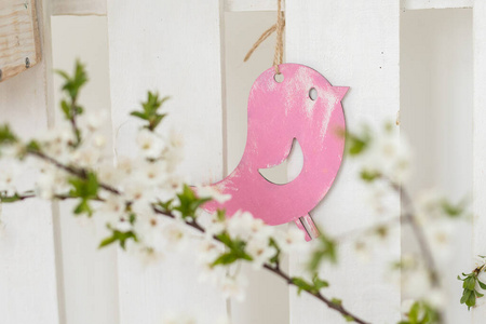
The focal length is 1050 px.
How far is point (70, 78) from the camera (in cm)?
55.7
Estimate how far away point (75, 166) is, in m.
0.574
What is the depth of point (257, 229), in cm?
62.7
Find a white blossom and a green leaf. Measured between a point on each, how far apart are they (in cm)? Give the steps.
White blossom: pixel (388, 156), depth ≈ 47.1 cm
Green leaf: pixel (323, 253), depth ≈ 48.3 cm
Difference across the image ≈ 5.3 cm
Depth difference = 48.3 − 47.1 = 1.2 cm
Straight-line distance = √(difference across the image² + depth difference²) = √(5.3² + 1.2²) = 5.4 cm
